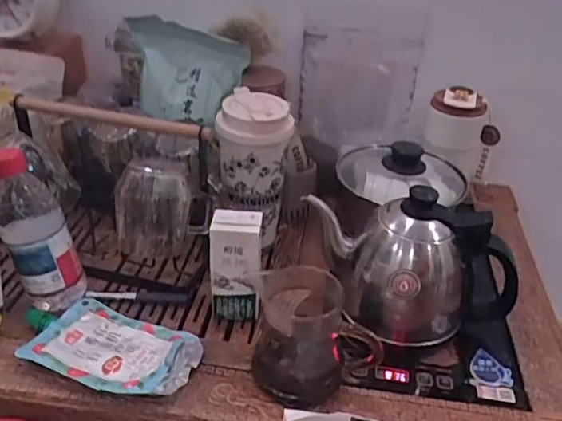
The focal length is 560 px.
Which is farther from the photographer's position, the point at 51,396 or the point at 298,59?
the point at 298,59

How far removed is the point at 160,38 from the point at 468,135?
1.438 ft

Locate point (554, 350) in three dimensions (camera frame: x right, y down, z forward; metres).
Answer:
(0.294, 0.151, 0.608)

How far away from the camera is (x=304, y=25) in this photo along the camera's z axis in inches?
26.84

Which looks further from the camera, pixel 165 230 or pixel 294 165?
pixel 294 165

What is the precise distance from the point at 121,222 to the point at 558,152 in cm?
65.5

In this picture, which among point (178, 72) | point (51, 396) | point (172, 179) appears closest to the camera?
point (51, 396)

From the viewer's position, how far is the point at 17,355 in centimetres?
52.5

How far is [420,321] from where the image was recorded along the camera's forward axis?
0.623 meters

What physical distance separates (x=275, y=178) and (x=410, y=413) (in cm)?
28.3

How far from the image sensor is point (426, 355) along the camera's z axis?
58.8cm

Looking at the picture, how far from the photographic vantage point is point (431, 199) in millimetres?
542

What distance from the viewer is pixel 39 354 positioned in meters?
0.527

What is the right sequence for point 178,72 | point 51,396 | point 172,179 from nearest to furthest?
point 51,396
point 172,179
point 178,72

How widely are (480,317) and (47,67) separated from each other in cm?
58.3

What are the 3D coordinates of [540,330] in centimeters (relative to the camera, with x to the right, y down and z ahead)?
(29.2, 13.5, 63.5)

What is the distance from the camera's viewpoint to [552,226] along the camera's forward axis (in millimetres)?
1043

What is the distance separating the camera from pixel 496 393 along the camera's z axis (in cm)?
55.1

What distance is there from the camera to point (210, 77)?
662 mm

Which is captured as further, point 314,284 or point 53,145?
point 53,145

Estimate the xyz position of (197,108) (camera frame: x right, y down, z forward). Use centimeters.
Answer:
(-9.9, -12.2, 67.3)

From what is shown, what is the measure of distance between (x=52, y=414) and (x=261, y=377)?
0.637 feet

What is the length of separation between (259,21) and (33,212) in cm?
36.0
